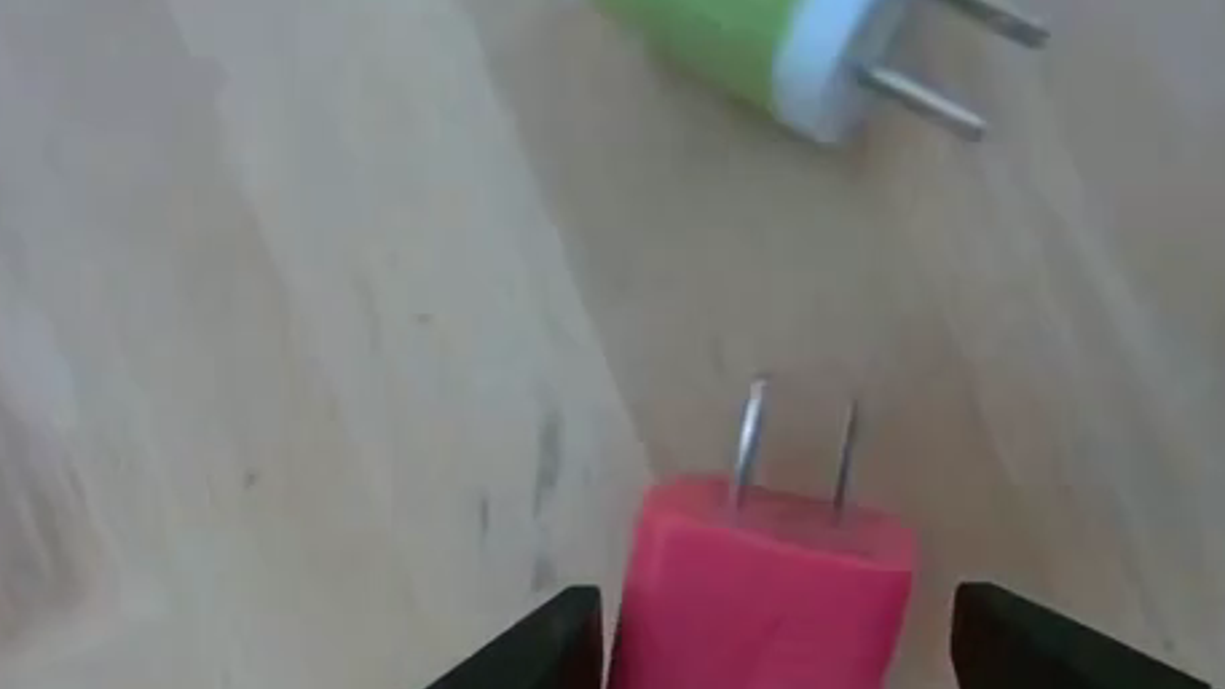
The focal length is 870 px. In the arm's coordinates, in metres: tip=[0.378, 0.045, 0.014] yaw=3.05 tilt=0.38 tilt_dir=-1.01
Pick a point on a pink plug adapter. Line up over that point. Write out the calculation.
Pink plug adapter: pixel (759, 674)
Going straight down, the gripper lands at: (773, 613)
Offset right in the picture ~ 0.001 m
Offset up in the picture ~ -0.002 m
Picture right, in the arm's axes = (cos(yaw), sin(yaw)) = (cos(3.05), sin(3.05)) = (-0.996, 0.091)
Picture up, in the arm's axes = (-sin(yaw), cos(yaw)) = (-0.091, -0.996)
Move = offset right * picture right + offset up * picture up = 0.001 * (-0.996, 0.091) + (-0.002) * (-0.091, -0.996) = (-0.001, 0.002) m
Target = tip + move = (0.378, 0.045) + (-0.001, 0.002) = (0.377, 0.047) m
Distance to move = sqrt((-0.001)**2 + 0.002**2) = 0.002 m
Lined up before moving (within 0.02 m)? 0.002 < 0.02, so yes
